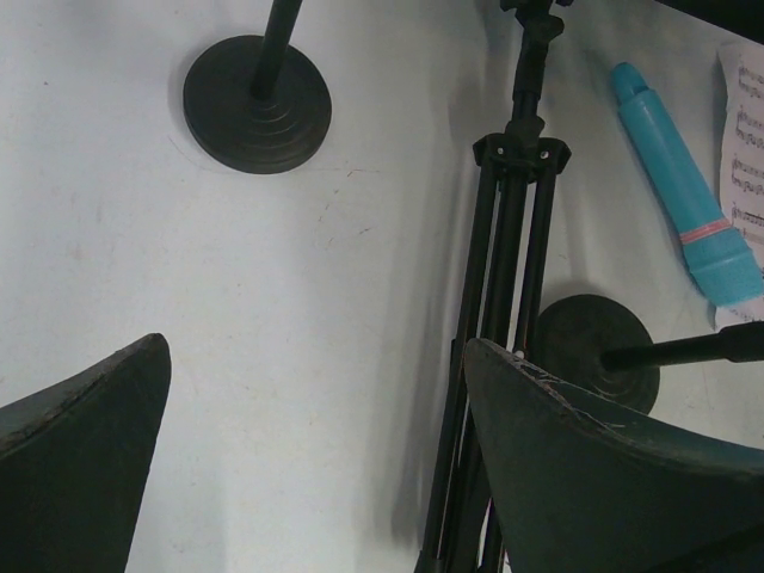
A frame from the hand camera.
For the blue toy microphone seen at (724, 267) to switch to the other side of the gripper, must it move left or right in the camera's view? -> left
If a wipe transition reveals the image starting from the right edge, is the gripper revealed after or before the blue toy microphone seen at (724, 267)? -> after
